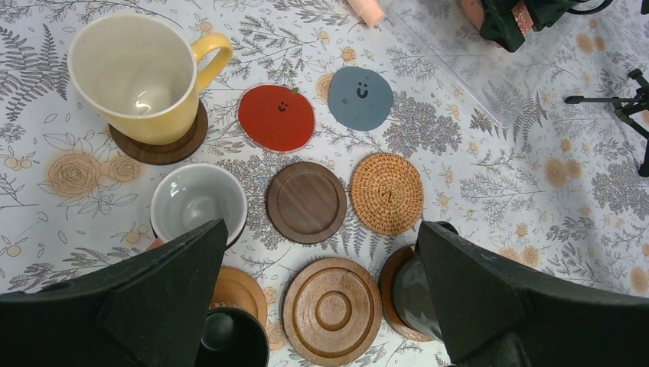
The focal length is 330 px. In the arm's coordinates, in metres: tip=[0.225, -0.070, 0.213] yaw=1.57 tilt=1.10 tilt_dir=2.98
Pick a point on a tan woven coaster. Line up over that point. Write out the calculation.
Tan woven coaster: pixel (386, 180)
Spot straight below the gripper: (261, 243)
Error right in the picture ≈ 0.142 m
Error up in the picture ≈ 0.077 m
Picture right, in the arm's axes = (cos(yaw), sin(yaw)) = (cos(1.57), sin(1.57)) = (0.001, 1.000)
Picture up, in the arm's axes = (-sin(yaw), cos(yaw)) = (-1.000, 0.001)
Move = error right × picture right + error up × picture up = 0.142 × (0.001, 1.000) + 0.077 × (-1.000, 0.001) = (-0.077, 0.142) m
Goal = tip + move = (0.225, -0.070) + (-0.077, 0.142) = (0.148, 0.072) m
Distance to move = √((-0.077)² + 0.142²) = 0.162 m
Lined up before the move (within 0.02 m)? 0.162 ≥ 0.02, so no
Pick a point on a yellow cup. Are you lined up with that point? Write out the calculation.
Yellow cup: pixel (136, 76)
Spot straight below the gripper: (261, 243)
Error right in the picture ≈ -0.126 m
Error up in the picture ≈ 0.147 m
Picture right, in the arm's axes = (cos(yaw), sin(yaw)) = (cos(1.57), sin(1.57)) = (0.001, 1.000)
Picture up, in the arm's axes = (-sin(yaw), cos(yaw)) = (-1.000, 0.001)
Move = error right × picture right + error up × picture up = -0.126 × (0.001, 1.000) + 0.147 × (-1.000, 0.001) = (-0.147, -0.126) m
Goal = tip + move = (0.225, -0.070) + (-0.147, -0.126) = (0.078, -0.196) m
Distance to move = √((-0.147)² + (-0.126)²) = 0.194 m
Lined up (within 0.02 m)? 0.194 ≥ 0.02, so no
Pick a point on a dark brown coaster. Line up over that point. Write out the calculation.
Dark brown coaster: pixel (304, 199)
Spot straight below the gripper: (261, 243)
Error right in the picture ≈ 0.043 m
Error up in the picture ≈ 0.048 m
Picture right, in the arm's axes = (cos(yaw), sin(yaw)) = (cos(1.57), sin(1.57)) = (0.001, 1.000)
Picture up, in the arm's axes = (-sin(yaw), cos(yaw)) = (-1.000, 0.001)
Move = error right × picture right + error up × picture up = 0.043 × (0.001, 1.000) + 0.048 × (-1.000, 0.001) = (-0.048, 0.043) m
Goal = tip + move = (0.225, -0.070) + (-0.048, 0.043) = (0.177, -0.027) m
Distance to move = √((-0.048)² + 0.043²) = 0.064 m
Lined up before the move (within 0.02 m)? 0.064 ≥ 0.02, so no
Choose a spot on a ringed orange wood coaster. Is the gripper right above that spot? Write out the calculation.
Ringed orange wood coaster: pixel (332, 300)
Spot straight below the gripper: (261, 243)
Error right in the picture ≈ 0.075 m
Error up in the picture ≈ -0.058 m
Picture right, in the arm's axes = (cos(yaw), sin(yaw)) = (cos(1.57), sin(1.57)) = (0.001, 1.000)
Picture up, in the arm's axes = (-sin(yaw), cos(yaw)) = (-1.000, 0.001)
Move = error right × picture right + error up × picture up = 0.075 × (0.001, 1.000) + (-0.058) × (-1.000, 0.001) = (0.058, 0.075) m
Goal = tip + move = (0.225, -0.070) + (0.058, 0.075) = (0.283, 0.005) m
Distance to move = √(0.058² + 0.075²) = 0.095 m
Lined up (within 0.02 m)? 0.095 ≥ 0.02, so no
